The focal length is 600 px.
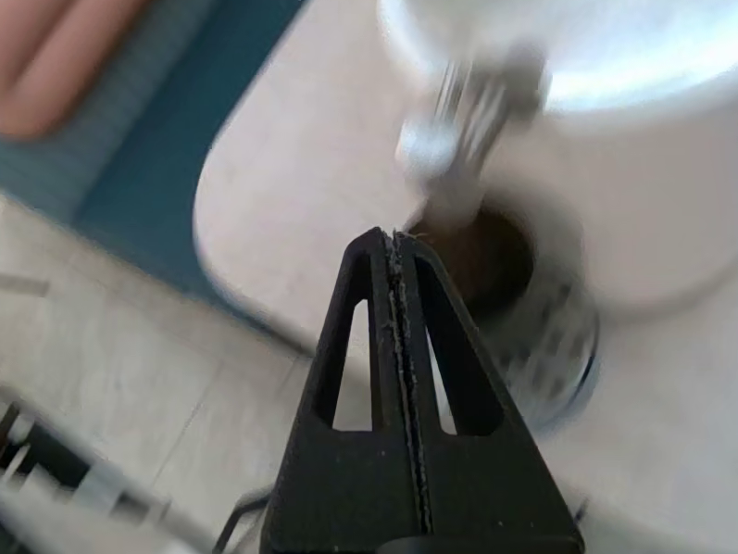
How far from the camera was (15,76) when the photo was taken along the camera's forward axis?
0.989 metres

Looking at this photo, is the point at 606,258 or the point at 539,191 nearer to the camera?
the point at 539,191

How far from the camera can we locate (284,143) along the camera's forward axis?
60.1cm

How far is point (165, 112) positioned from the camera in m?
1.182

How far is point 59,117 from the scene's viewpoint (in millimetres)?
1069

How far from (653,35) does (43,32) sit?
3.542 feet

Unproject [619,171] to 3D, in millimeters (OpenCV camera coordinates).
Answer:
(112, -47, 273)

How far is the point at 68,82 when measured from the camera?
3.434ft

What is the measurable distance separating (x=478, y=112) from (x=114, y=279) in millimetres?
1604

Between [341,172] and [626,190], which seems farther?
[341,172]

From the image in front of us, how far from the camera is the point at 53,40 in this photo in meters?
1.011

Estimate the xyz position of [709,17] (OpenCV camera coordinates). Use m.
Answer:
(0.118, -0.090, 0.213)

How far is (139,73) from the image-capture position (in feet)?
3.913

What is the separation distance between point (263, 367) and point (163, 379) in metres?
0.287

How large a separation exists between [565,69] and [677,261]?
0.183 meters

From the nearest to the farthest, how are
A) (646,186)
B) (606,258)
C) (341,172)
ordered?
1. (646,186)
2. (606,258)
3. (341,172)

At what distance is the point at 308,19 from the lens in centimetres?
66.0

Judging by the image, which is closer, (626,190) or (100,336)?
(626,190)

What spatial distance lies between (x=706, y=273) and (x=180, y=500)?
48.60 inches

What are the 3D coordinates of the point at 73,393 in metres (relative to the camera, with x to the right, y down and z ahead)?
(-0.794, 0.312, 1.549)

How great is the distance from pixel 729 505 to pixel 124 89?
1.199 meters

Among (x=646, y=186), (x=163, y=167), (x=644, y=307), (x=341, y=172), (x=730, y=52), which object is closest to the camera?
(x=730, y=52)

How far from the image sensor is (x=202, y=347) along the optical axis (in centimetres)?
143.7
